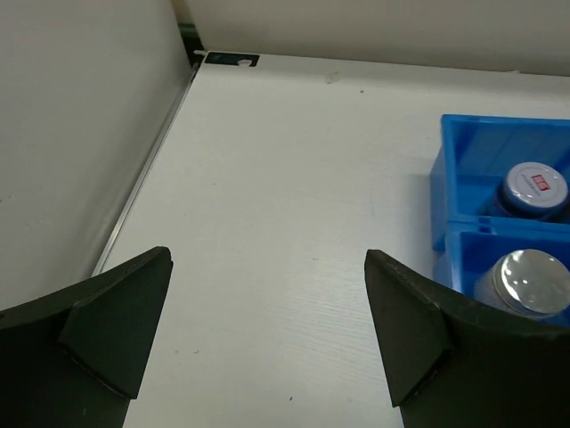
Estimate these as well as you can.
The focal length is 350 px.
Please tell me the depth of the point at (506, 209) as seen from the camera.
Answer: Approx. 41.2 centimetres.
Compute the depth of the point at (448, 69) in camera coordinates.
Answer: Approx. 62.0 centimetres.
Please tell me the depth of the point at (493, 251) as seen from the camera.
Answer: Approx. 39.2 centimetres.
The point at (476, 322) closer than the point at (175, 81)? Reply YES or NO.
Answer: YES.
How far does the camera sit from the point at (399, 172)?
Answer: Approx. 53.2 centimetres.
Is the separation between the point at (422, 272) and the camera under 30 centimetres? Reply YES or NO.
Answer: NO.
